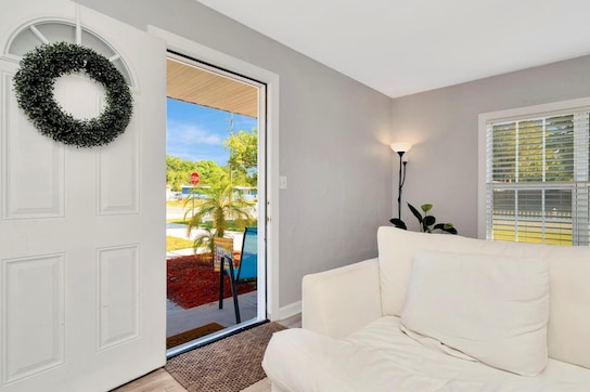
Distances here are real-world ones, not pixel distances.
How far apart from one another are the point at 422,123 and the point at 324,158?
161 cm

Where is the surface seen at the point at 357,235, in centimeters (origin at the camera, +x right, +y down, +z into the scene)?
(74, 47, 355)

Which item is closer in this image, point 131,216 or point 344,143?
point 131,216

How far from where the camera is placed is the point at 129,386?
1.71 metres

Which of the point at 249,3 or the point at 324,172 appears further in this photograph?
the point at 324,172

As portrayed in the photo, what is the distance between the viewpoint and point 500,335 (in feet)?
3.67

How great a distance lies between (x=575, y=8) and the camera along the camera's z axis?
2102 mm

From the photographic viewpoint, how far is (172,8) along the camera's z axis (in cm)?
200

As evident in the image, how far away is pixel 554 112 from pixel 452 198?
4.25 ft

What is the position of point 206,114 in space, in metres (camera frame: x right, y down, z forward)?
(-1.14, -1.06, 3.93)

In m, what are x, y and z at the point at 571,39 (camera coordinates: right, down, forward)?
(2.38, -1.35, 2.51)

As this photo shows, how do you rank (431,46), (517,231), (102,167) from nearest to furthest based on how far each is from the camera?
(102,167) → (431,46) → (517,231)

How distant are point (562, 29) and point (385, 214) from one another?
8.17 feet

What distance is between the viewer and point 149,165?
1822mm

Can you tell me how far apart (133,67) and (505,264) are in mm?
2113

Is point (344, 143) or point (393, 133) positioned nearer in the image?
point (344, 143)

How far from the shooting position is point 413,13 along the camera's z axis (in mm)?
2211

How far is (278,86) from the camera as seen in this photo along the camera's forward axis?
2.62m

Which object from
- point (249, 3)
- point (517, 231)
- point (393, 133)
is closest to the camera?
point (249, 3)

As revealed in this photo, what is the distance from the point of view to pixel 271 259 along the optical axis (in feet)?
8.50

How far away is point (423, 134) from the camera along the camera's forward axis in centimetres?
383

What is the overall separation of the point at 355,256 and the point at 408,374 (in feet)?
8.53

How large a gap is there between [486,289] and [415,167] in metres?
2.94
